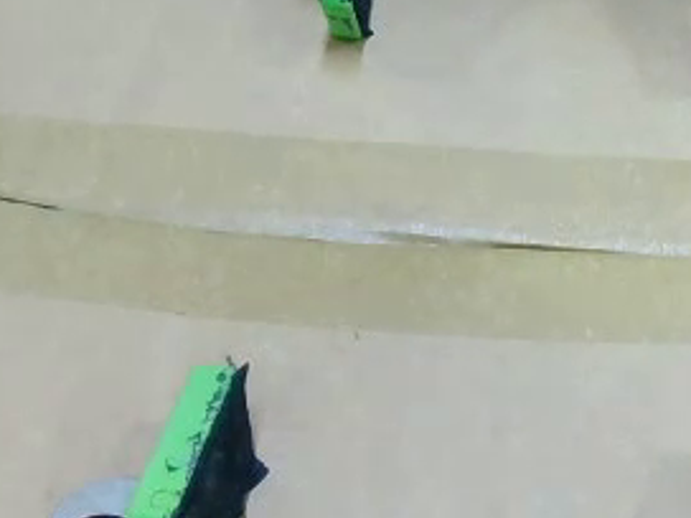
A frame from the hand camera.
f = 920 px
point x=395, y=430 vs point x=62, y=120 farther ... Point x=62, y=120
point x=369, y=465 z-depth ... 0.149 m
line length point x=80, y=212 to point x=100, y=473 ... 0.059 m
